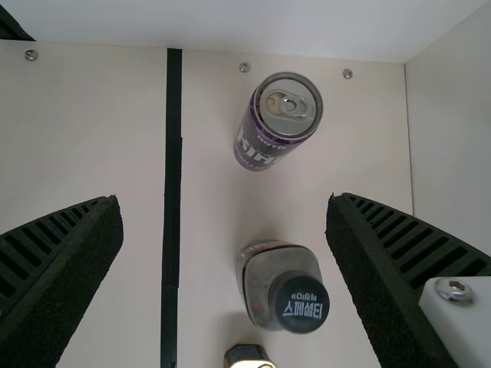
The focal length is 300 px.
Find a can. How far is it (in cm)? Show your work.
Position in the image: (284, 113)
Endpoints: (251, 98), (298, 145)
Apparent size = √((298 - 251)² + (145 - 98)²) = 66 px
True size ≈ 5.1 cm
Distance = focal length · true size / apparent size = 300 · 5.1 / 66 = 23.2 cm
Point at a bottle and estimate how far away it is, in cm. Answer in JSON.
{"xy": [284, 293], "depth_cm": 20.1}
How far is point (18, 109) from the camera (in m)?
0.347
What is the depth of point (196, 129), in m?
0.371
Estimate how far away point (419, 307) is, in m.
0.063
